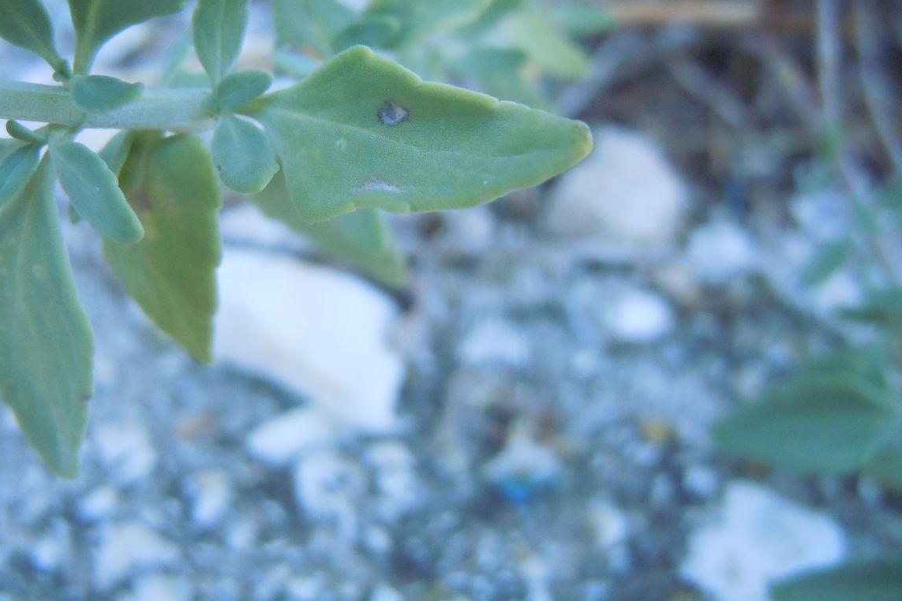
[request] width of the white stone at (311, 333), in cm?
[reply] 1.8 centimeters
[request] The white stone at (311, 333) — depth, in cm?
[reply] 19.9 centimeters
